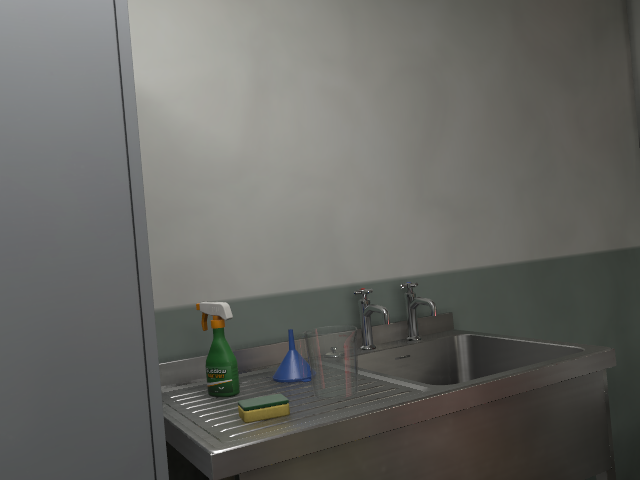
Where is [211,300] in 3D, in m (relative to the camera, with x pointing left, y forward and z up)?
(0.302, 1.673, -0.168)

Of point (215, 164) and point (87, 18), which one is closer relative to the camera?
point (87, 18)

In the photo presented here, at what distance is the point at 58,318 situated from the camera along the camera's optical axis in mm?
1064

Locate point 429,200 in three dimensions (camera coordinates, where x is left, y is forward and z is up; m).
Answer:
(-0.379, 2.078, 0.137)

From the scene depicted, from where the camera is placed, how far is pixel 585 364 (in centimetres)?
150.0

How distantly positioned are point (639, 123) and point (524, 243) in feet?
3.027

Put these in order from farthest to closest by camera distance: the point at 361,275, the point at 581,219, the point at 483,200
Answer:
the point at 581,219
the point at 483,200
the point at 361,275

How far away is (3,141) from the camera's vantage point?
1.035 m

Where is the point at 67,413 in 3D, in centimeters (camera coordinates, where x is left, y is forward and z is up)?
(44.7, 106.4, -30.7)

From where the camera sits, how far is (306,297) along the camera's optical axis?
1.821m

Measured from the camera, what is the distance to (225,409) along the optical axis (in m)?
1.307

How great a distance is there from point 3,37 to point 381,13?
1.297 metres

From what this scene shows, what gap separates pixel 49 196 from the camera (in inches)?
42.00

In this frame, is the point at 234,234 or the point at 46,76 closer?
the point at 46,76

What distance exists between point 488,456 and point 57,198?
1040 millimetres

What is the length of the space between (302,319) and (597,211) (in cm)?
145.8

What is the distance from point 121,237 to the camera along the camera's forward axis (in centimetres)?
112.4

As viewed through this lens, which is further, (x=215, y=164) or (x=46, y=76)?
(x=215, y=164)

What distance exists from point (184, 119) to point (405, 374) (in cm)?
100.5

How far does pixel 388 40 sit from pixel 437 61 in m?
0.216

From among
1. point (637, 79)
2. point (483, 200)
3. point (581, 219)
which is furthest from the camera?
point (637, 79)

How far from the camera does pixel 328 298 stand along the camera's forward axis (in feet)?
6.099

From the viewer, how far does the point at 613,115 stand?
2.613 metres
